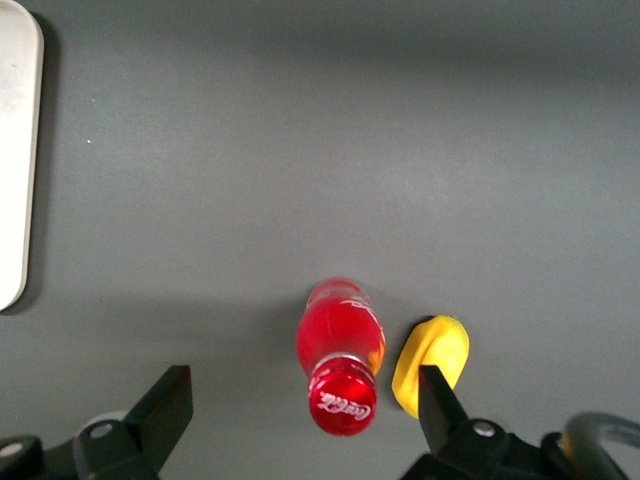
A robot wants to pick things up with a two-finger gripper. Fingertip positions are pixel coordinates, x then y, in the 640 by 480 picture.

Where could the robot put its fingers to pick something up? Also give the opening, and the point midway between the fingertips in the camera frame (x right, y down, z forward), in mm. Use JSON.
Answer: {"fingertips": [[287, 363], [395, 354]], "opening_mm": 50, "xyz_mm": [7, 55, 177]}

